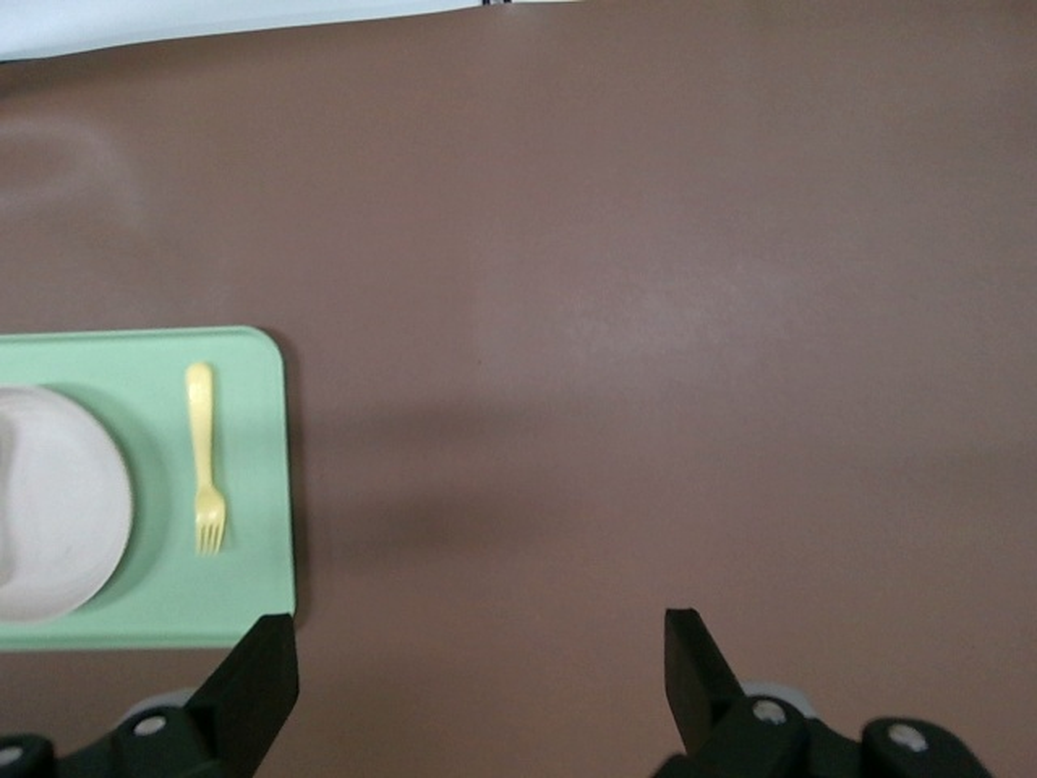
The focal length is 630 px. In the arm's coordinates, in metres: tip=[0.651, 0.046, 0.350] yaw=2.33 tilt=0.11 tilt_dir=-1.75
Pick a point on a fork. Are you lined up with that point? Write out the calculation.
Fork: at (211, 506)
Where the gripper would land: (533, 453)
Offset right in the picture ~ -0.271 m
Offset up in the picture ~ -0.042 m
Picture right, in the arm's axes = (cos(yaw), sin(yaw)) = (cos(2.33), sin(2.33)) = (-0.688, 0.725)
Picture up, in the arm's axes = (-sin(yaw), cos(yaw)) = (-0.725, -0.688)
Move = offset right * picture right + offset up * picture up = -0.271 * (-0.688, 0.725) + (-0.042) * (-0.725, -0.688) = (0.217, -0.168) m
Goal = tip + move = (0.651, 0.046) + (0.217, -0.168) = (0.868, -0.122) m
Distance to move = sqrt(0.217**2 + (-0.168)**2) = 0.274 m
Lined up (within 0.02 m)? 0.274 >= 0.02, so no
